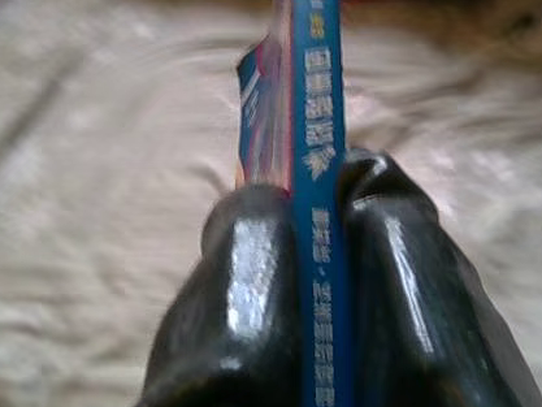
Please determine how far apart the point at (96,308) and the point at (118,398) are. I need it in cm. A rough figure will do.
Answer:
10 centimeters
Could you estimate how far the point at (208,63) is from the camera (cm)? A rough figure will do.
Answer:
76 centimeters
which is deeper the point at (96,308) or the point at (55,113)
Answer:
the point at (55,113)
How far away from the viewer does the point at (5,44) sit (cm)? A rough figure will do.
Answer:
85 centimeters
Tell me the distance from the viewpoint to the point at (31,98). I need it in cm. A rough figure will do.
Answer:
74 centimeters
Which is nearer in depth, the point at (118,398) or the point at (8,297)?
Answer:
the point at (118,398)
